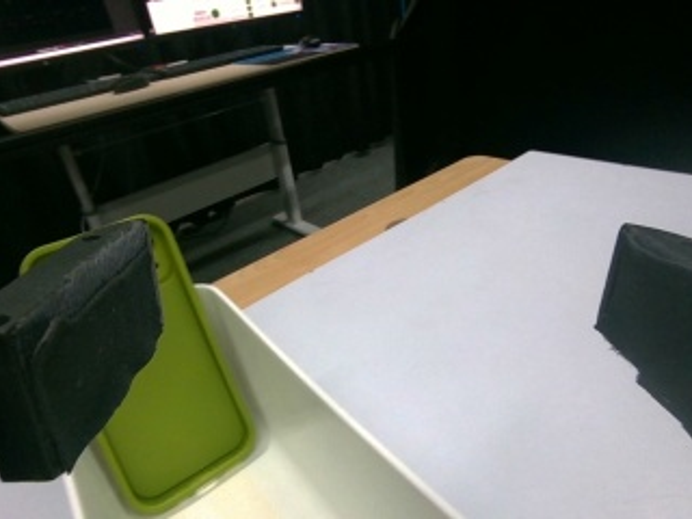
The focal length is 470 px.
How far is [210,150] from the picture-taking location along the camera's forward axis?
6.738ft

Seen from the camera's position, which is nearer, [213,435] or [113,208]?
[213,435]

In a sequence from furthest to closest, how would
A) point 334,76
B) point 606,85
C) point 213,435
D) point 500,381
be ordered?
point 334,76 > point 606,85 > point 500,381 > point 213,435

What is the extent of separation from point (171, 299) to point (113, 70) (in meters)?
1.555

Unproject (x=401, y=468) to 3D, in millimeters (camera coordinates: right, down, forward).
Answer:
(19, 70, 157)

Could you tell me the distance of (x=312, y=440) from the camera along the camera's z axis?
0.716 feet

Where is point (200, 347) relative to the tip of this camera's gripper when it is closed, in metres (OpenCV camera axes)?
(-0.094, 0.044, 0.158)

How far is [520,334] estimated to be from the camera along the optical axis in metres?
0.344

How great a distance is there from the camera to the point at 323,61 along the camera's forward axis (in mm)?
1284

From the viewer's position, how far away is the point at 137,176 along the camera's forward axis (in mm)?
1850

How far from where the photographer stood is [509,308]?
0.372 meters

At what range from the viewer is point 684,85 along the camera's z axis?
0.944 m

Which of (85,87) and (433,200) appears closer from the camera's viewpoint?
(433,200)

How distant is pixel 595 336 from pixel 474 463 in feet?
0.463

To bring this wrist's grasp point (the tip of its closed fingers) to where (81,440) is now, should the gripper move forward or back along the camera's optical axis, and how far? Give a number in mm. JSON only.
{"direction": "back", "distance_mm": 44}

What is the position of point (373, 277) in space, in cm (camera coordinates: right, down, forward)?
(2.5, 1.7, 43.6)

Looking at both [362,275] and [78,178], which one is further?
[78,178]

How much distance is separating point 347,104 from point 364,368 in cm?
241.5

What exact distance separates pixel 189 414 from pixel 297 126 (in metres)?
2.282

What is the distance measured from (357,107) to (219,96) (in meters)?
1.606

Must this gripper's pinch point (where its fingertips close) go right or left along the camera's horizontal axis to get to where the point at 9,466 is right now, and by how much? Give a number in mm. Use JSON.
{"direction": "left", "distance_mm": 56}

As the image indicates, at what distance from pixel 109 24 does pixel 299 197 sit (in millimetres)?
1114

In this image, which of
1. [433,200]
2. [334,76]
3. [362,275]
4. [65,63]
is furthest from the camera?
[334,76]

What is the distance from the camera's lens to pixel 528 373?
310 millimetres

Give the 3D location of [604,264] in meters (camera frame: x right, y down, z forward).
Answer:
(0.225, 0.005, 0.406)

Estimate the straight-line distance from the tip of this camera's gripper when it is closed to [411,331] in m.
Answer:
0.257

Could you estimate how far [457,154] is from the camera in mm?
1645
